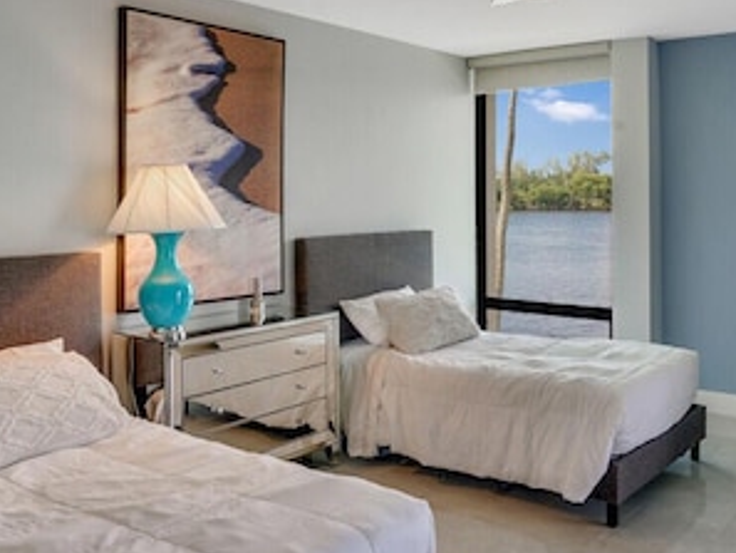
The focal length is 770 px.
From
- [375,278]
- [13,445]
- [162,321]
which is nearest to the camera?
[13,445]

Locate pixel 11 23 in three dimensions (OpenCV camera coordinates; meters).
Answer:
(-1.40, -1.02, 3.30)

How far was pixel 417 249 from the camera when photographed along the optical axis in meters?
5.07

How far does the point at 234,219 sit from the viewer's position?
4078mm

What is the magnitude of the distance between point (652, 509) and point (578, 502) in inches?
16.2

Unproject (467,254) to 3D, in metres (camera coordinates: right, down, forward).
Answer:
(0.74, -0.17, 5.61)

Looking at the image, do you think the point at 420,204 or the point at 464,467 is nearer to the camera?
the point at 464,467

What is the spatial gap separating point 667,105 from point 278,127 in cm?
250

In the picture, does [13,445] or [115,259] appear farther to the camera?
[115,259]

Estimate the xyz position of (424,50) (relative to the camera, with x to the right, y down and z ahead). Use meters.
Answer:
(0.39, -1.54, 5.14)

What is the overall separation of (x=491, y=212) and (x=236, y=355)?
104 inches

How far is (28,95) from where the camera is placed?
3378 mm

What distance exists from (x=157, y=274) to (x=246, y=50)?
1.30 m

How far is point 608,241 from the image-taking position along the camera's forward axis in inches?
200

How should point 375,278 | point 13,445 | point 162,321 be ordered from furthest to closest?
1. point 375,278
2. point 162,321
3. point 13,445

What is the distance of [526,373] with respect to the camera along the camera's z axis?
3.62 metres

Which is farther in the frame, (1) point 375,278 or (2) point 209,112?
(1) point 375,278

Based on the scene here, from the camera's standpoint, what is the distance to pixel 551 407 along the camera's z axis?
3.42m

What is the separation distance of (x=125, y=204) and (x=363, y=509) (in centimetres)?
184

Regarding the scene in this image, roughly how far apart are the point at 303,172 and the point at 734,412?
3.03 metres

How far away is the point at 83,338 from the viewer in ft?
11.7

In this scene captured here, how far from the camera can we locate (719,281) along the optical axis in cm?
462

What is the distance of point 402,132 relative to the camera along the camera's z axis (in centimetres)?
503
